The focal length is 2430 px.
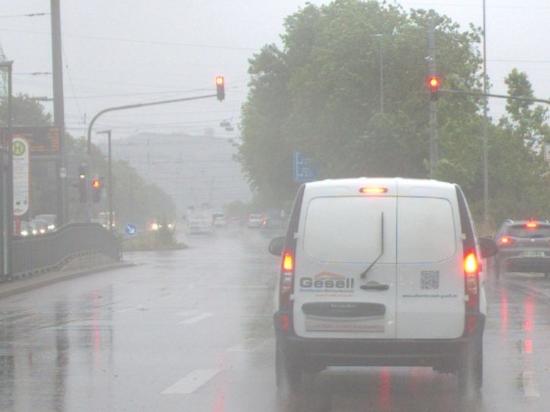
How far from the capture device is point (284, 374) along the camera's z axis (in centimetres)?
1988

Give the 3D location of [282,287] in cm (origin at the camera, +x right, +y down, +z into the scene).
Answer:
(6, 64, 1923)

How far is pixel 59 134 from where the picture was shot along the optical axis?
65.9 m

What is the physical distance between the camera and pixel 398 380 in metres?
19.3

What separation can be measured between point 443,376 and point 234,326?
1707mm

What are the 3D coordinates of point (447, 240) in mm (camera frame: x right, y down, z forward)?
(1373, 272, 19310)

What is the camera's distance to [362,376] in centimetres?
1927

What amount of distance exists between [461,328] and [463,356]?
0.73 feet

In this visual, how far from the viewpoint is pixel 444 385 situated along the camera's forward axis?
19351mm

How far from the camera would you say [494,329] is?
1933cm

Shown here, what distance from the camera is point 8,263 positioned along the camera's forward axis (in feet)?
152

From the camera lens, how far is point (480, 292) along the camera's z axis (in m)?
19.3

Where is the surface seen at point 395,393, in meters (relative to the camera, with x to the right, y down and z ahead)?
(0.96, 1.48, 19.25)

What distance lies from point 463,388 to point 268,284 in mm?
1785

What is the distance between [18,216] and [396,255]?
29255 mm

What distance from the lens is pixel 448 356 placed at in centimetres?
1923
